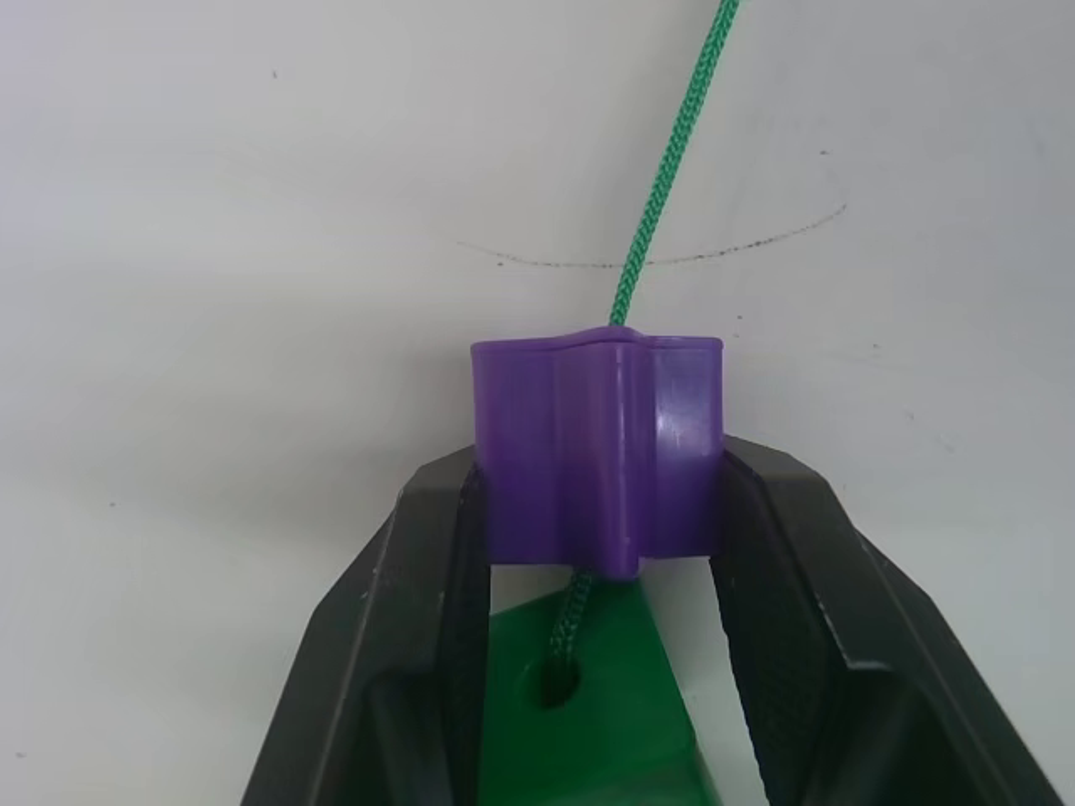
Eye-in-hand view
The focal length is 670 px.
Q: Jaw opening for the purple block at [598, 447]? Reply in plain English.
A: A gripper closing on the purple block at [598, 447] needs an opening of about 3.2 cm.
Q: What's the as-the-crow-flies distance from the dark green block at [582, 706] to the purple block at [598, 447]? Reply in plain English.
A: The straight-line distance between the dark green block at [582, 706] and the purple block at [598, 447] is 3.5 cm.
